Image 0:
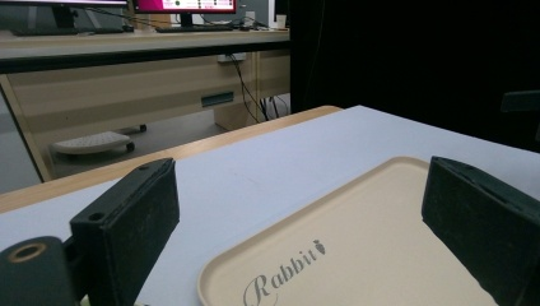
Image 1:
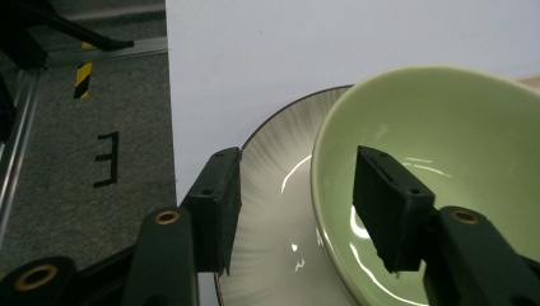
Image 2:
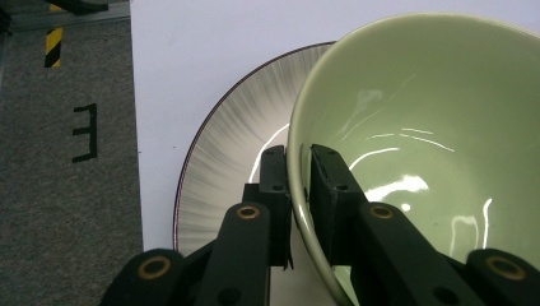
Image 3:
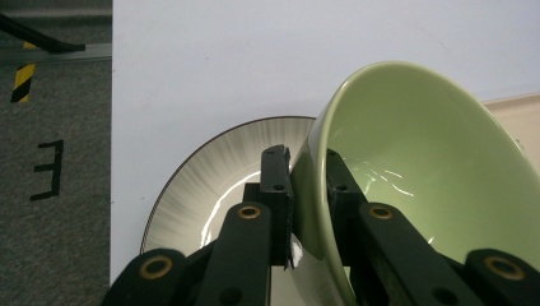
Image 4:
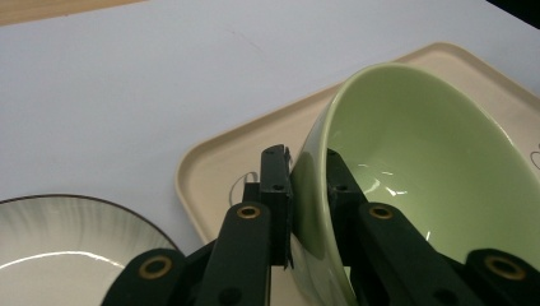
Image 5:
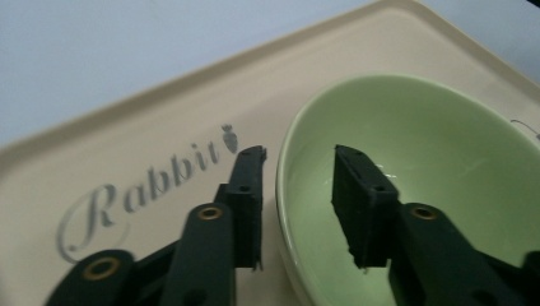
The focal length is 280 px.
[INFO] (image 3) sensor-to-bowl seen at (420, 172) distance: 14.2 cm
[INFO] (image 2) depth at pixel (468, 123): 11.3 cm
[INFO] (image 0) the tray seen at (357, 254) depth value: 27.7 cm
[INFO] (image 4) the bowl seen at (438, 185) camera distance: 13.4 cm
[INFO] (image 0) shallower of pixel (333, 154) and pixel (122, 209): Pixel (122, 209)
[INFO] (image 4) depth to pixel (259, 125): 23.7 cm
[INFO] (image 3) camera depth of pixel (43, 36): 102.1 cm
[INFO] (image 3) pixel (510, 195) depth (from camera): 10.6 cm
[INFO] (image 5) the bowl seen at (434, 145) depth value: 13.3 cm
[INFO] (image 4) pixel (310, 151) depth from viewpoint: 8.8 cm
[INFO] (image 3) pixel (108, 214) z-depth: 76.9 cm
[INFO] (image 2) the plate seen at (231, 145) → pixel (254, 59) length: 7.6 cm
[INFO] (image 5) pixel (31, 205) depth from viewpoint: 12.7 cm
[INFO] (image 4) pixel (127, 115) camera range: 23.3 cm
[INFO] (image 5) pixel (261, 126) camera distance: 17.6 cm
